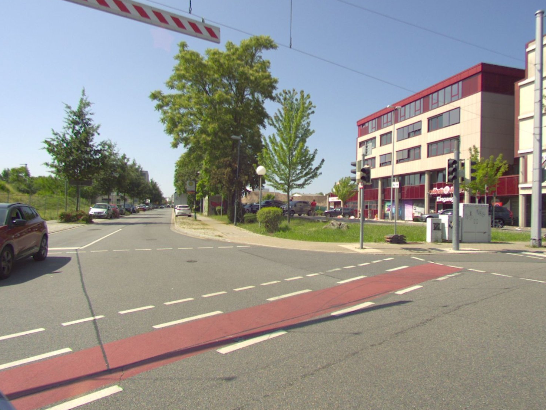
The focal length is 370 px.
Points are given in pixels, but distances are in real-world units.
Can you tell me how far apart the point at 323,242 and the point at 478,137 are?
36.6m

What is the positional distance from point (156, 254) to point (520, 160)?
151 ft

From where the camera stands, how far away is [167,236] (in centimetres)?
1863

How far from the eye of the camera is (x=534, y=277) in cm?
815

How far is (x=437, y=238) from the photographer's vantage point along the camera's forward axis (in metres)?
15.3

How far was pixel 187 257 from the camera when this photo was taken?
11231 mm

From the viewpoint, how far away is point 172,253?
1214 centimetres

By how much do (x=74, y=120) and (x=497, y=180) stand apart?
32.9 m

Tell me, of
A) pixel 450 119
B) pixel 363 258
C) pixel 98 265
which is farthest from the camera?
pixel 450 119

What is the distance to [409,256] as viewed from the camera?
11582 mm

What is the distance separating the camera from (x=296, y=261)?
1051 centimetres

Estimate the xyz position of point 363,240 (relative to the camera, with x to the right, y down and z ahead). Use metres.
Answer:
(3.77, 1.43, 15.40)

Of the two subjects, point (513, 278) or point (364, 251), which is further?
point (364, 251)

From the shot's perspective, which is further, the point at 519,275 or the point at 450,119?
the point at 450,119

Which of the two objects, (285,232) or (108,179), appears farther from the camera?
(108,179)

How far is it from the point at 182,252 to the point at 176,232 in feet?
31.7

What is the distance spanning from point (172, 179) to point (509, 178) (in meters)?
56.8

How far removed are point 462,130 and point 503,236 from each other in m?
32.9

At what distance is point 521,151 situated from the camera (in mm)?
37905

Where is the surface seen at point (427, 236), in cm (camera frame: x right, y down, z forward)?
(676, 135, 1609)

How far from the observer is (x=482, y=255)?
11964 mm

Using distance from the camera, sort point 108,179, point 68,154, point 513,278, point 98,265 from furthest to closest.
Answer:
point 108,179 → point 68,154 → point 98,265 → point 513,278

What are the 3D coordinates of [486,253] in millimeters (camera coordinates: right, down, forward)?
(7276, 1612, 12539)
